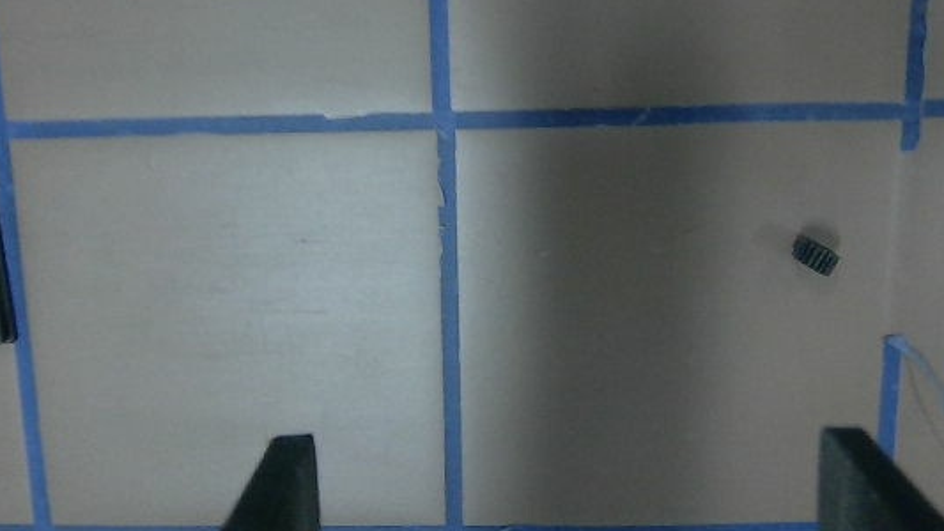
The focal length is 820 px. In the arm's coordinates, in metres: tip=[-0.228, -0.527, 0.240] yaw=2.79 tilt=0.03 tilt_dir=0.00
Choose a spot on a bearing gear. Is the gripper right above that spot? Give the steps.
Bearing gear: pixel (820, 252)
Spot straight below the gripper: (540, 207)
Offset right in the image ≈ 0.136 m
Offset up in the image ≈ -0.023 m
Image right, in the arm's axes = (cos(yaw), sin(yaw)) = (cos(2.79), sin(2.79)) = (-0.939, 0.344)
Image up, in the arm's axes = (-sin(yaw), cos(yaw)) = (-0.344, -0.939)
Move = offset right × image right + offset up × image up = 0.136 × (-0.939, 0.344) + (-0.023) × (-0.344, -0.939) = (-0.120, 0.068) m
Goal = tip + move = (-0.228, -0.527) + (-0.120, 0.068) = (-0.348, -0.459) m
Length of the move = √((-0.120)² + 0.068²) = 0.138 m
Lined up (within 0.02 m)? 0.138 ≥ 0.02, so no
